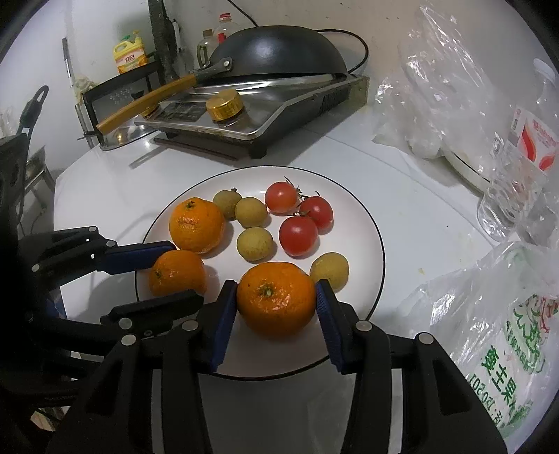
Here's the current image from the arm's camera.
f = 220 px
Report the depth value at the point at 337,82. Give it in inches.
Roughly 11.4 in.

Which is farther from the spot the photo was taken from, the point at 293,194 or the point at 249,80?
The point at 249,80.

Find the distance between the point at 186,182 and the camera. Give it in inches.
Roughly 10.0 in.

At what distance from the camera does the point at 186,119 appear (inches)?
Roughly 9.5 in.

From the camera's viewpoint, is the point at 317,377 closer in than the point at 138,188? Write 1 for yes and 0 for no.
1

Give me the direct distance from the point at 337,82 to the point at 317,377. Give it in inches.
Roughly 15.3 in.

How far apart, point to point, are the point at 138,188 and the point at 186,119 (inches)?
Roughly 4.7 in.

